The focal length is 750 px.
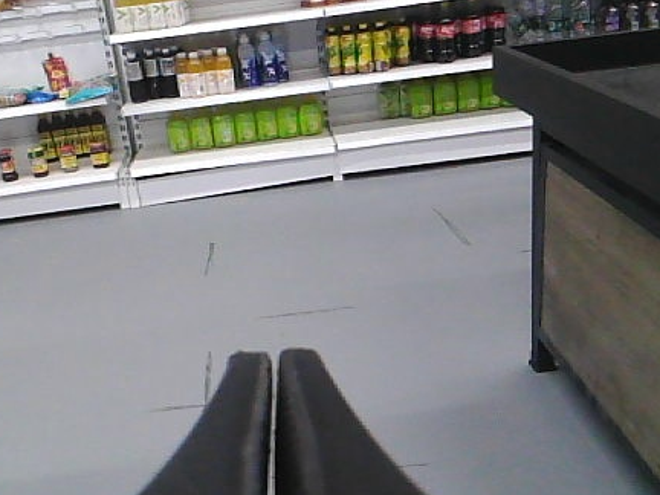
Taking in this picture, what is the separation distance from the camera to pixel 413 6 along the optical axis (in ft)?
10.875

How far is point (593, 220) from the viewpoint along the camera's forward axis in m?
1.401

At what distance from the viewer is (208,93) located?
10.170 ft

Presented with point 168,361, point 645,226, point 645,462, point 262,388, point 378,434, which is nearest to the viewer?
point 262,388

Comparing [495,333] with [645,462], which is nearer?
[645,462]

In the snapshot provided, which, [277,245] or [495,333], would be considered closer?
[495,333]

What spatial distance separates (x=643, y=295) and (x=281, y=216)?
5.822ft

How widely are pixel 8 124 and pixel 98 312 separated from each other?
4.888ft

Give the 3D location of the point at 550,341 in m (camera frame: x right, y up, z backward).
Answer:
(0.471, -0.201, -1.689)

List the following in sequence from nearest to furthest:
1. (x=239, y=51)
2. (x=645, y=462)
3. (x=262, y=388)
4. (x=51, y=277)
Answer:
(x=262, y=388) < (x=645, y=462) < (x=51, y=277) < (x=239, y=51)

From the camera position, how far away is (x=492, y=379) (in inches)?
69.92

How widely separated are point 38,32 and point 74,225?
2.955 feet

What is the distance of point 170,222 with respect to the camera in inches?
115.65

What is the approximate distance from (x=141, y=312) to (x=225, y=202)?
0.937 metres

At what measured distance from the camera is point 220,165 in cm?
312.9

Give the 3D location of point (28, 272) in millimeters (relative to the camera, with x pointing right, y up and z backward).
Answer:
(-1058, -90, -2593)

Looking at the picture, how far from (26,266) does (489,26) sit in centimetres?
210.3

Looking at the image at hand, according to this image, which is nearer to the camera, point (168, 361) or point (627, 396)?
point (627, 396)

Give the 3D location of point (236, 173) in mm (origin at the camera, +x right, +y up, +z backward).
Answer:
(-398, 312, -3158)

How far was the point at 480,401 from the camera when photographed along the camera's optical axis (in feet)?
5.598

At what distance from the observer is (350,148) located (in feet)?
10.422

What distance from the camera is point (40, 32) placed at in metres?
3.195

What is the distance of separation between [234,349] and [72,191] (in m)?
1.458
